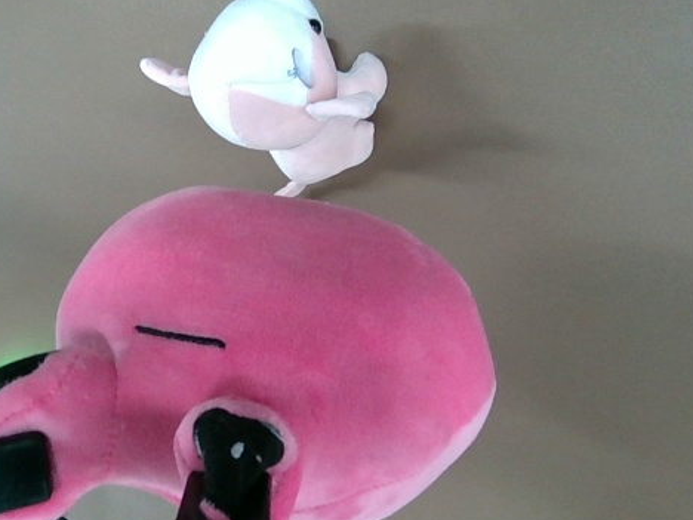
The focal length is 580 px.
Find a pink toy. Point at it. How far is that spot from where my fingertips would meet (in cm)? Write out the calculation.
Where the fingertips would meet: pixel (229, 502), depth ~ 16.4 cm
Pink toy: pixel (261, 80), depth ~ 36.5 cm
Ahead = object depth - fingertip depth = 36.5 - 16.4 = 20.1 cm
Right of the fingertips ~ 0.7 cm
Down from the fingertips ~ -19.6 cm
Total distance = sqrt(ahead**2 + right**2 + down**2) = sqrt(20.1**2 + 0.7**2 + (-19.6)**2) = 28.1 cm
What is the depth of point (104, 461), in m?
0.170
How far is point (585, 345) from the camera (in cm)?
47.3
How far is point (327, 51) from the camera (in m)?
0.394
